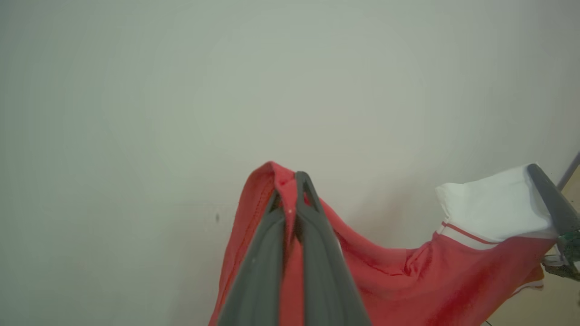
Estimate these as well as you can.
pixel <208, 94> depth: 8 inches
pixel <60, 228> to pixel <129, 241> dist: 2 inches
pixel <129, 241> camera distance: 8 inches
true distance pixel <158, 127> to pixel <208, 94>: 2 inches
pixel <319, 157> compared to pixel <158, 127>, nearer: pixel <158, 127>
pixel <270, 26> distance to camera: 11 inches
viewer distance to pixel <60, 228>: 7 inches
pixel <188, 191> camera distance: 9 inches
